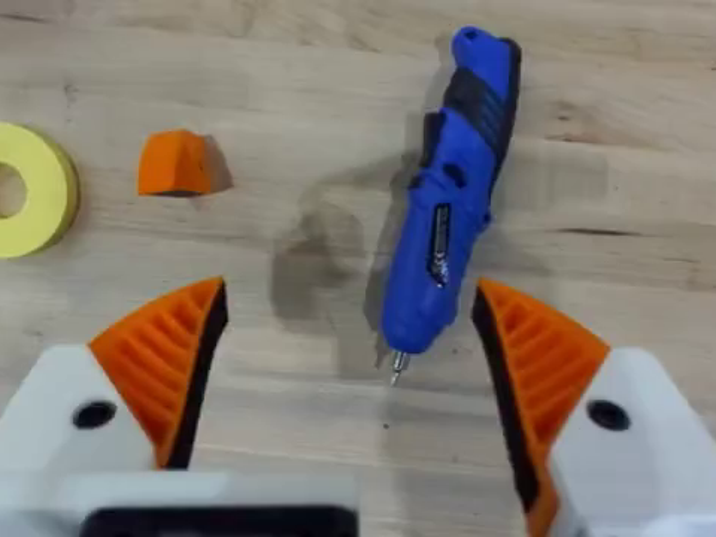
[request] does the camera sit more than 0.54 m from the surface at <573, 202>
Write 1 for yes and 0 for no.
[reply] 0
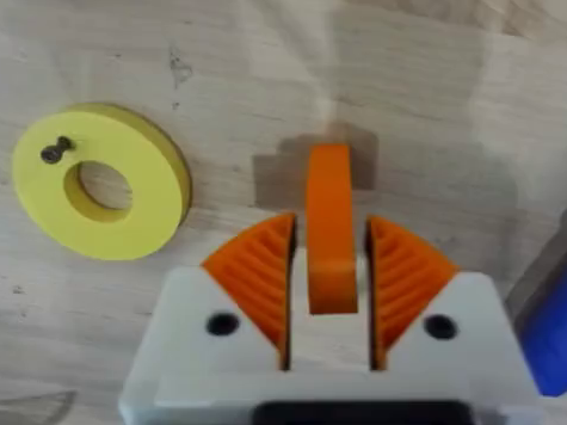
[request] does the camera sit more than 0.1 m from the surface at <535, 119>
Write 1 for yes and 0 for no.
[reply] 1
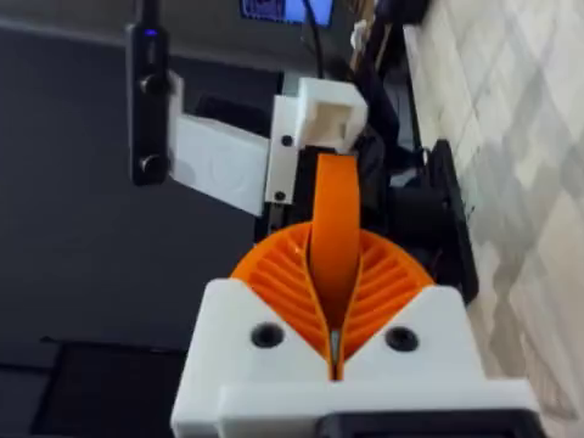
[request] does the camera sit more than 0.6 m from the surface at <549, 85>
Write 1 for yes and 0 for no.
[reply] 0
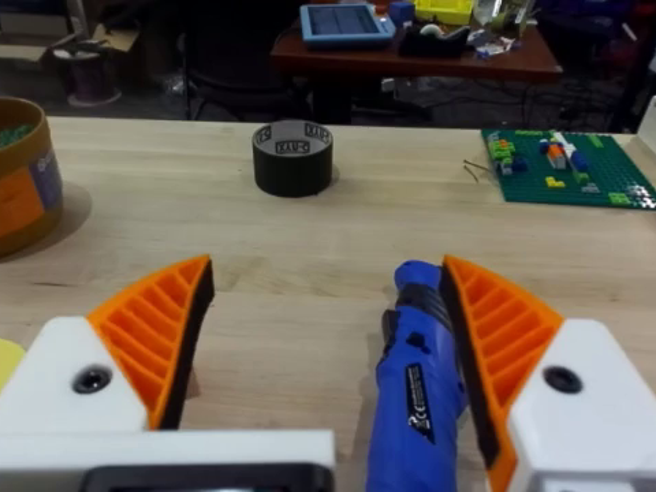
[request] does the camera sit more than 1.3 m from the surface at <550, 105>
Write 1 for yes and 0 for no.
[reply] 1
